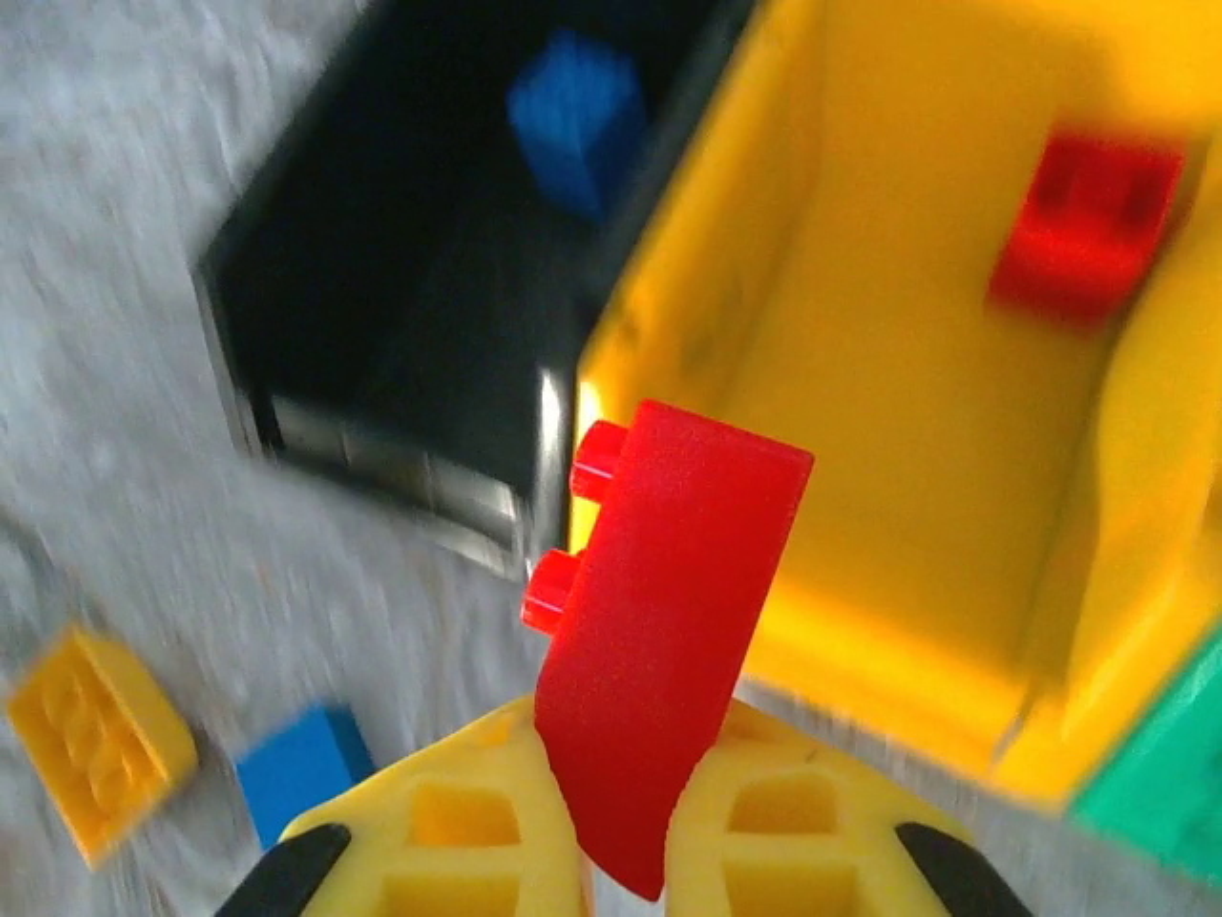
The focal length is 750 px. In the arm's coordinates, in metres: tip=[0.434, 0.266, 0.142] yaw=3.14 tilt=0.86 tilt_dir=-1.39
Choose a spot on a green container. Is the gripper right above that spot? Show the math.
Green container: pixel (1165, 784)
Going straight down, the gripper lands at: (621, 741)
Gap right in the image: about 0.090 m
Gap up in the image: about -0.008 m
Image right, in the arm's axes = (cos(yaw), sin(yaw)) = (cos(3.14), sin(3.14)) = (-1.000, 0.002)
Image up, in the arm's axes = (-sin(yaw), cos(yaw)) = (-0.002, -1.000)
Move = gap right * image right + gap up * image up = 0.090 * (-1.000, 0.002) + (-0.008) * (-0.002, -1.000) = (-0.090, 0.008) m
Target = tip + move = (0.434, 0.266) + (-0.090, 0.008) = (0.344, 0.274) m
Distance to move = sqrt((-0.090)^2 + 0.008^2) = 0.090 m
Lined up (within 0.02 m)? 0.090 >= 0.02, so no
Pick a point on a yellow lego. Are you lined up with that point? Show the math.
Yellow lego: pixel (100, 736)
Going straight down, the gripper lands at: (621, 741)
Gap right in the image: about -0.182 m
Gap up in the image: about 0.009 m
Image right, in the arm's axes = (cos(yaw), sin(yaw)) = (cos(3.14), sin(3.14)) = (-1.000, 0.002)
Image up, in the arm's axes = (-sin(yaw), cos(yaw)) = (-0.002, -1.000)
Move = gap right * image right + gap up * image up = -0.182 * (-1.000, 0.002) + 0.009 * (-0.002, -1.000) = (0.182, -0.009) m
Target = tip + move = (0.434, 0.266) + (0.182, -0.009) = (0.616, 0.257) m
Distance to move = sqrt(0.182^2 + (-0.009)^2) = 0.182 m
Lined up (within 0.02 m)? 0.182 >= 0.02, so no
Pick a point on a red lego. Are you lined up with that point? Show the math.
Red lego: pixel (665, 612)
Going straight down, the gripper lands at: (621, 741)
Gap right in the image: about 0.010 m
Gap up in the image: about 0.012 m
Image right, in the arm's axes = (cos(yaw), sin(yaw)) = (cos(3.14), sin(3.14)) = (-1.000, 0.002)
Image up, in the arm's axes = (-sin(yaw), cos(yaw)) = (-0.002, -1.000)
Move = gap right * image right + gap up * image up = 0.010 * (-1.000, 0.002) + 0.012 * (-0.002, -1.000) = (-0.010, -0.012) m
Target = tip + move = (0.434, 0.266) + (-0.010, -0.012) = (0.424, 0.254) m
Distance to move = sqrt((-0.010)^2 + (-0.012)^2) = 0.016 m
Lined up (within 0.02 m)? 0.016 < 0.02, so yes
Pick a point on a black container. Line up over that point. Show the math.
Black container: pixel (382, 306)
Going straight down, the gripper lands at: (621, 741)
Gap right in the image: about -0.102 m
Gap up in the image: about 0.148 m
Image right, in the arm's axes = (cos(yaw), sin(yaw)) = (cos(3.14), sin(3.14)) = (-1.000, 0.002)
Image up, in the arm's axes = (-sin(yaw), cos(yaw)) = (-0.002, -1.000)
Move = gap right * image right + gap up * image up = -0.102 * (-1.000, 0.002) + 0.148 * (-0.002, -1.000) = (0.102, -0.148) m
Target = tip + move = (0.434, 0.266) + (0.102, -0.148) = (0.536, 0.118) m
Distance to move = sqrt(0.102^2 + (-0.148)^2) = 0.180 m
Lined up to begin with (within 0.02 m)? 0.180 >= 0.02, so no
